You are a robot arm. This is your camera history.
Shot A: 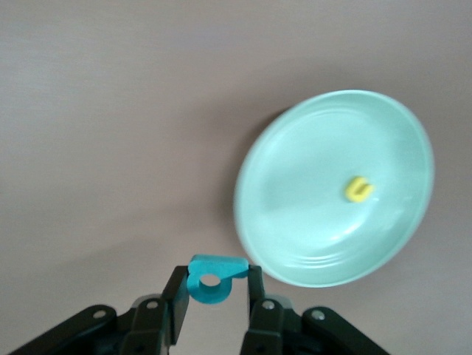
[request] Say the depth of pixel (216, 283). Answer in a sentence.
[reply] Pixel (216, 283) appears at a camera distance of 8.4 inches.
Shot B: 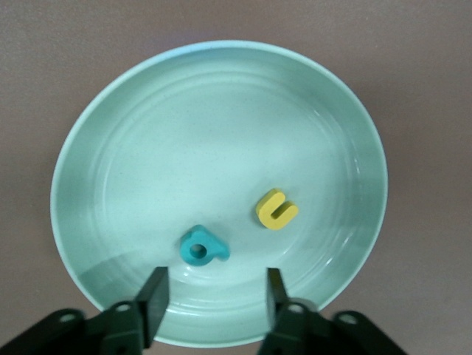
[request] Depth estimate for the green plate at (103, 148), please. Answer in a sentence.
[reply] Along the camera's viewing axis, the green plate at (103, 148) is 6.2 inches out.
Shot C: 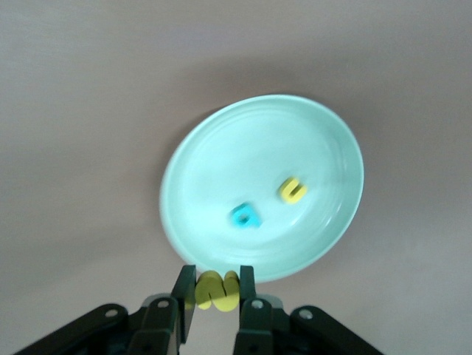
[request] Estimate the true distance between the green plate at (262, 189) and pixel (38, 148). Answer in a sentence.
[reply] The vector from the green plate at (262, 189) to pixel (38, 148) has a length of 8.0 inches.
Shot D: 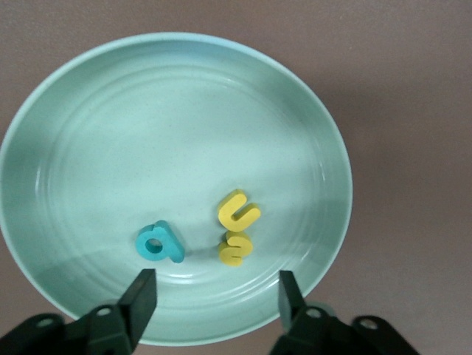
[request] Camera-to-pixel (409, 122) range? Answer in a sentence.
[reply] Relative to the camera, pixel (409, 122) sits at a depth of 7.4 inches.
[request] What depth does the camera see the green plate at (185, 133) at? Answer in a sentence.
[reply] Seen from the camera, the green plate at (185, 133) lies at a depth of 6.6 inches.
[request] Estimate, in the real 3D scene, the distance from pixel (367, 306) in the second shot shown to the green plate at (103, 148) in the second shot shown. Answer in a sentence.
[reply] Going straight from pixel (367, 306) in the second shot shown to the green plate at (103, 148) in the second shot shown covers 9.8 inches.
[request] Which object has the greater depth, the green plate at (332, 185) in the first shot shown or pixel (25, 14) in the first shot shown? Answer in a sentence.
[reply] For the green plate at (332, 185) in the first shot shown versus pixel (25, 14) in the first shot shown, the deeper object is the green plate at (332, 185) in the first shot shown.
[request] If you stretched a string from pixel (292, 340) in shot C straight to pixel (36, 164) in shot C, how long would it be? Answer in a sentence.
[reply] The direct distance between pixel (292, 340) in shot C and pixel (36, 164) in shot C works out to 9.9 inches.
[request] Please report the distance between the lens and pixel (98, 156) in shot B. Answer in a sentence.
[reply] Pixel (98, 156) in shot B appears at a camera distance of 6.2 inches.
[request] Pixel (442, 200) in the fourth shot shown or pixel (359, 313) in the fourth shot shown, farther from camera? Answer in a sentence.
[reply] Given pixel (442, 200) in the fourth shot shown and pixel (359, 313) in the fourth shot shown, the farther one from the lens is pixel (359, 313) in the fourth shot shown.
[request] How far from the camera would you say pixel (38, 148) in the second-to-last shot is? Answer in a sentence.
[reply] The picture puts pixel (38, 148) in the second-to-last shot at a depth of 9.4 inches.
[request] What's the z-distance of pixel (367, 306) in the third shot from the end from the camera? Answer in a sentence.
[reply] Looking through the camera, pixel (367, 306) in the third shot from the end is about 9.9 inches away.
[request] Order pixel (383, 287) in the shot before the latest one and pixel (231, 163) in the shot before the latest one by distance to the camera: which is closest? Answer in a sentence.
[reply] Of pixel (383, 287) in the shot before the latest one and pixel (231, 163) in the shot before the latest one, the camera is closer to pixel (231, 163) in the shot before the latest one.
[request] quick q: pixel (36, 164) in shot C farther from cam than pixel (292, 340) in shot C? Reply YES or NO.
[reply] YES
